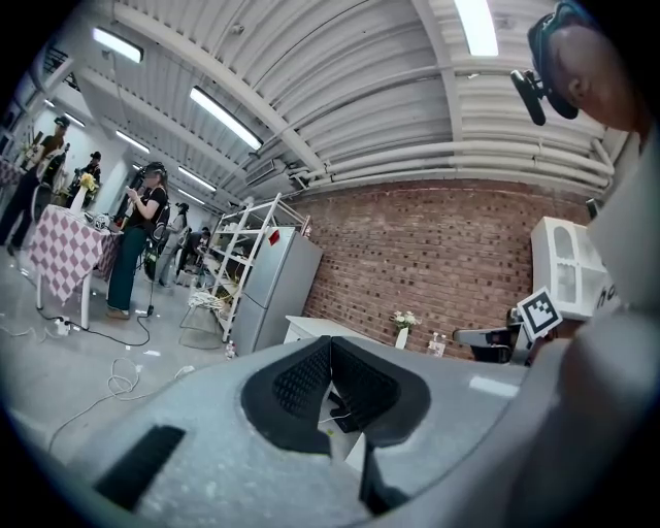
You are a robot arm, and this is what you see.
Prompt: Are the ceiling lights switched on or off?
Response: Switched on

Prompt: What distance separates the point at pixel (308, 328) from point (274, 281)?
Response: Measured in 3D, the distance from the point at pixel (308, 328) to point (274, 281) is 0.60 metres.

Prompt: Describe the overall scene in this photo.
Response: A fisheye view shows a large indoor room with a white ribbed ceiling, and the dark jaws of a gripper in the foreground. Several people stand on the left near a table with a checkered cloth, while a grey fridge-like cabinet and a white shelving rack stand near the middle. A brick wall runs behind, with a white cabinet on the right and part of a person wearing headgear at the upper right.

Prompt: Compute the norm of the vector from point (223, 277) to point (219, 192).
Response: Point (223, 277) and point (219, 192) sit about 3.57 metres from each other.

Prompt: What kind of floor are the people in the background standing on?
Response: They are standing on a shiny, light grey floor.

Prompt: Camera-to-point at pixel (308, 328) range?
Response: The range from the camera to the point at pixel (308, 328) is 1.11 metres.

